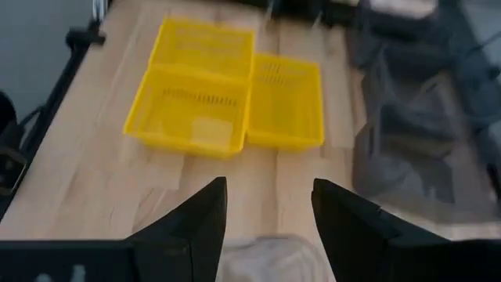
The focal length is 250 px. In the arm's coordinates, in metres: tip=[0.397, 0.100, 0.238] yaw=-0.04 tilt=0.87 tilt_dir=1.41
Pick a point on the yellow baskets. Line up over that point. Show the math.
Yellow baskets: at (285, 117)
Spot straight below the gripper: (228, 248)
Offset right in the image ≈ 0.088 m
Offset up in the image ≈ 0.209 m
Image right, in the arm's axes = (cos(yaw), sin(yaw)) = (cos(-0.04), sin(-0.04)) = (0.999, -0.040)
Image up, in the arm's axes = (-sin(yaw), cos(yaw)) = (0.040, 0.999)
Move = offset right × image right + offset up × image up = 0.088 × (0.999, -0.040) + 0.209 × (0.040, 0.999) = (0.096, 0.205) m
New position = tip + move = (0.397, 0.100) + (0.096, 0.205) = (0.493, 0.305) m
Length of the move = √(0.096² + 0.205²) = 0.226 m
Lined up already (within 0.02 m)? 0.226 ≥ 0.02, so no
